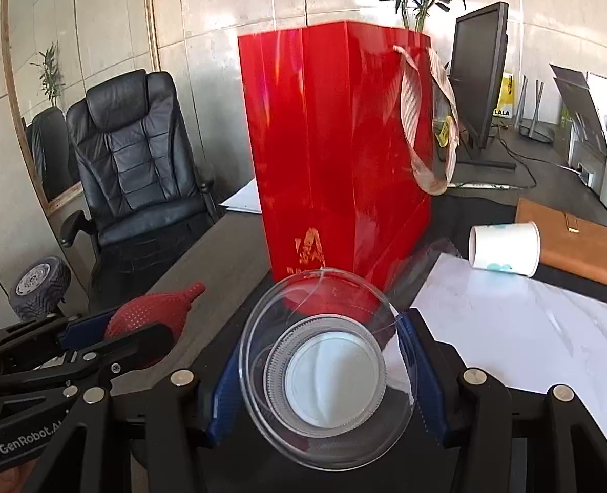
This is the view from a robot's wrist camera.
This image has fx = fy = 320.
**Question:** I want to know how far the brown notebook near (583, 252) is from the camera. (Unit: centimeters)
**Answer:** 32.5 centimetres

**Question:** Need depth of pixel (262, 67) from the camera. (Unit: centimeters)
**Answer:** 21.1 centimetres

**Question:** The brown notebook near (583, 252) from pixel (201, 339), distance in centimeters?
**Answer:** 53.0 centimetres

